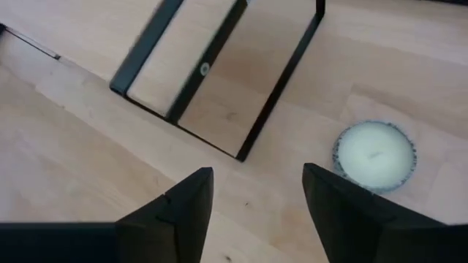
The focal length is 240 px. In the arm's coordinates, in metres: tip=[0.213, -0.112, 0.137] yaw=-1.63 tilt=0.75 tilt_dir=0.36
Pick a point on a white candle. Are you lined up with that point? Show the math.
White candle: pixel (374, 155)
Where the gripper would land if it went straight down: (296, 193)
Gap right in the image ≈ 0.069 m
Gap up in the image ≈ 0.028 m
Image right, in the arm's axes = (cos(yaw), sin(yaw)) = (cos(-1.63), sin(-1.63)) = (-0.059, -0.998)
Image up, in the arm's axes = (-sin(yaw), cos(yaw)) = (0.998, -0.059)
Move = gap right × image right + gap up × image up = 0.069 × (-0.059, -0.998) + 0.028 × (0.998, -0.059) = (0.024, -0.071) m
Target = tip + move = (0.213, -0.112) + (0.024, -0.071) = (0.237, -0.183) m
Distance to move = √(0.024² + (-0.071)²) = 0.075 m
Lined up (within 0.02 m)? 0.075 ≥ 0.02, so no
